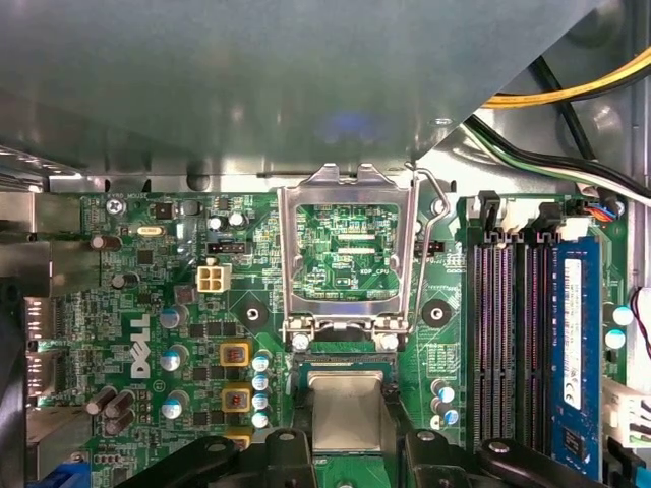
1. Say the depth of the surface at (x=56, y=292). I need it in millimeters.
137
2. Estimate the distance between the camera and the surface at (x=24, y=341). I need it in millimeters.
113
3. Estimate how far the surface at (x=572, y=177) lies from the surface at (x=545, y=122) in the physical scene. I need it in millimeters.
29
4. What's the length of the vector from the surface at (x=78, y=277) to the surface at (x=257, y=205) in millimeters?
72
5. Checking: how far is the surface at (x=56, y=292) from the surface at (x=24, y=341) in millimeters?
28
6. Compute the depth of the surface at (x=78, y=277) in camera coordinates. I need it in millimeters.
150
